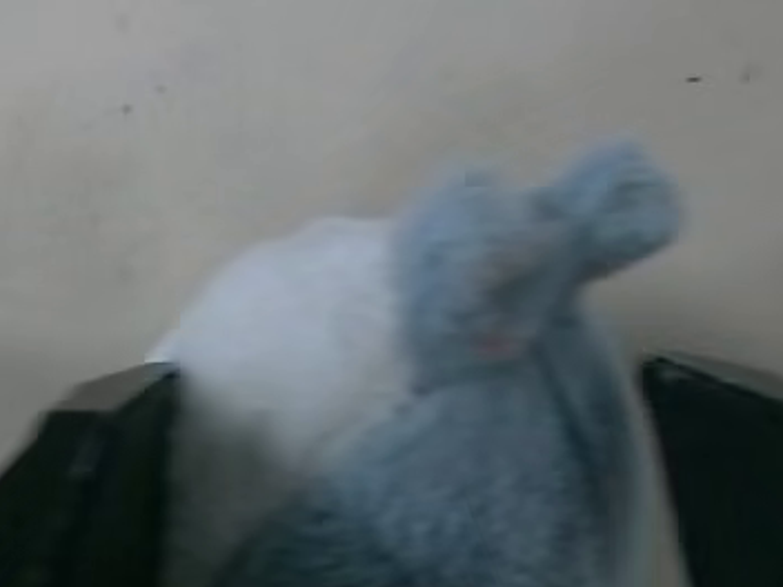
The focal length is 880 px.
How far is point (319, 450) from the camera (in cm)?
9.1
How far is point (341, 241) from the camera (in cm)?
10.0
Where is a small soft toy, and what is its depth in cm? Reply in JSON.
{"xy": [408, 521], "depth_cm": 8.7}
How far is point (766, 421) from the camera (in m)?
0.08
